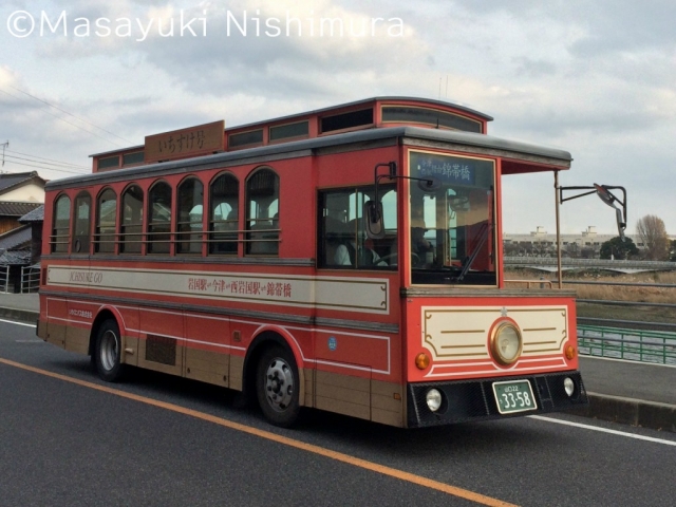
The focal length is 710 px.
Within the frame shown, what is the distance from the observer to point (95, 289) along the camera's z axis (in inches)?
385

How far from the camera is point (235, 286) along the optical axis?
740 cm

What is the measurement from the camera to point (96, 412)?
7.37 metres

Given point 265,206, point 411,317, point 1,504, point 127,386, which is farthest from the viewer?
point 127,386

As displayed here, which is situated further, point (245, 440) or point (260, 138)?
point (260, 138)

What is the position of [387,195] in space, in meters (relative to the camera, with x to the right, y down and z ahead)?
(0.41, -0.48, 5.94)

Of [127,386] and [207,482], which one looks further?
[127,386]

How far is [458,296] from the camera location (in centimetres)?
580

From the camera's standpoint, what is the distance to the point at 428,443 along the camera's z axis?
6.29m

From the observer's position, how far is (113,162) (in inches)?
400

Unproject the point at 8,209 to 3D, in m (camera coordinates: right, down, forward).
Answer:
(-19.67, -2.62, 42.38)

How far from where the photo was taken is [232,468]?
5.38m

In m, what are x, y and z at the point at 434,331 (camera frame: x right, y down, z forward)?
(0.78, 0.62, 5.70)

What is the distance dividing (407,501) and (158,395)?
464 cm

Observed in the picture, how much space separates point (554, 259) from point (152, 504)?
188 inches

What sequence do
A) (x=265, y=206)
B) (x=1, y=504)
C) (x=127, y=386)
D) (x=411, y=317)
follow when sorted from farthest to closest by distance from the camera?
(x=127, y=386), (x=265, y=206), (x=411, y=317), (x=1, y=504)

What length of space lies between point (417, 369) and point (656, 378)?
4.80m

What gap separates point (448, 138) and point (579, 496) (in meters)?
2.97

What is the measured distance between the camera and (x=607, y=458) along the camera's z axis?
578 centimetres

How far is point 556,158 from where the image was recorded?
274 inches

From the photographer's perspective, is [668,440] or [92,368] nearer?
[668,440]

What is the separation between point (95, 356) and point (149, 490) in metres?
5.32

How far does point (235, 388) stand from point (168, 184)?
2.69 metres
